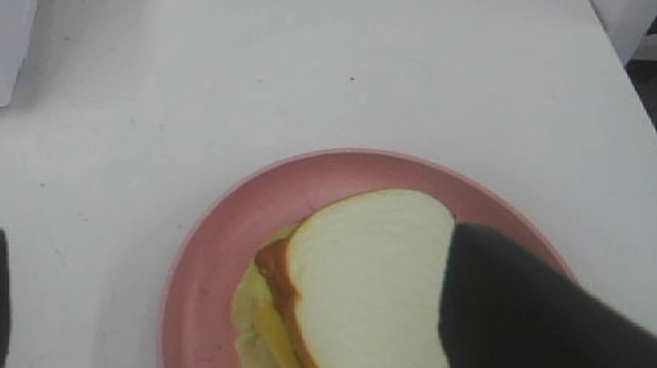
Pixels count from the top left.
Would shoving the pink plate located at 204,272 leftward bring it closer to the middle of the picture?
no
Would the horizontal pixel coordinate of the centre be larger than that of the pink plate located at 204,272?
yes
